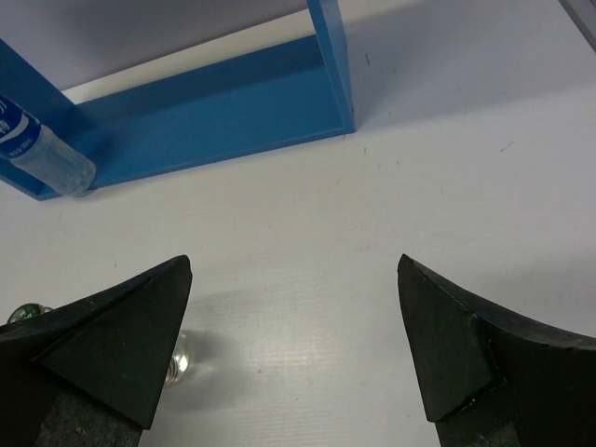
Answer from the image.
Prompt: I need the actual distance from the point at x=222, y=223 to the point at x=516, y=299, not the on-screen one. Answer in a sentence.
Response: The point at x=516, y=299 lies at a distance from the point at x=222, y=223 of about 32 cm.

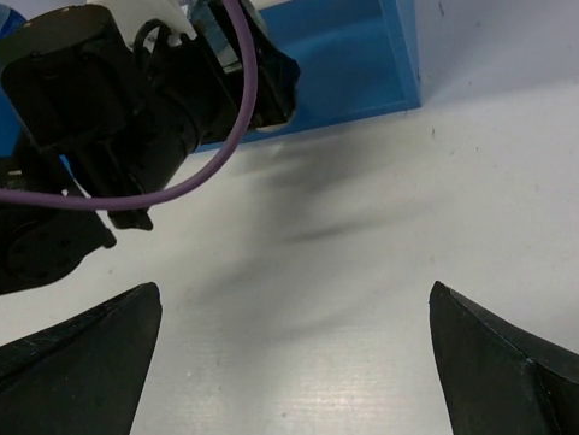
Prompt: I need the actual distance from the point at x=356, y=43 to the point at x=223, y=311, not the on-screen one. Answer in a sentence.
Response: The point at x=223, y=311 lies at a distance from the point at x=356, y=43 of about 30 cm.

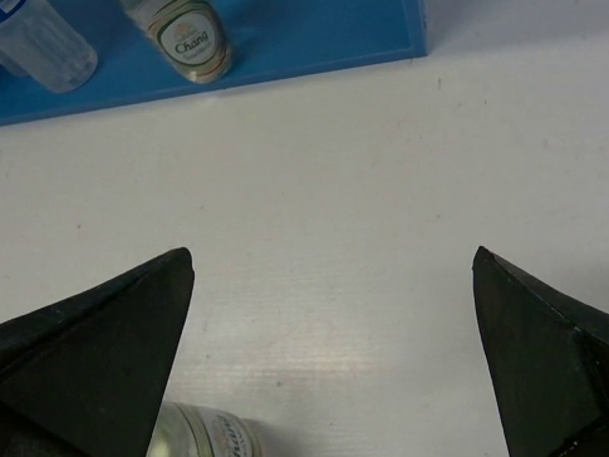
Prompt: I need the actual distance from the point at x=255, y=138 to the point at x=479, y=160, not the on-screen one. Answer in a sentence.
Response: The point at x=479, y=160 lies at a distance from the point at x=255, y=138 of about 19 cm.

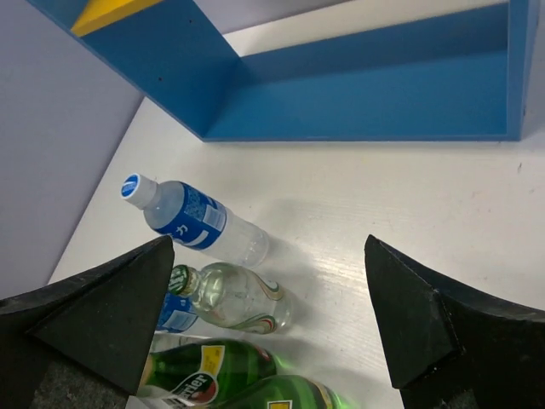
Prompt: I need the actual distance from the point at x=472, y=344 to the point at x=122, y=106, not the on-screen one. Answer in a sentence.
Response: The point at x=122, y=106 lies at a distance from the point at x=472, y=344 of about 95 cm.

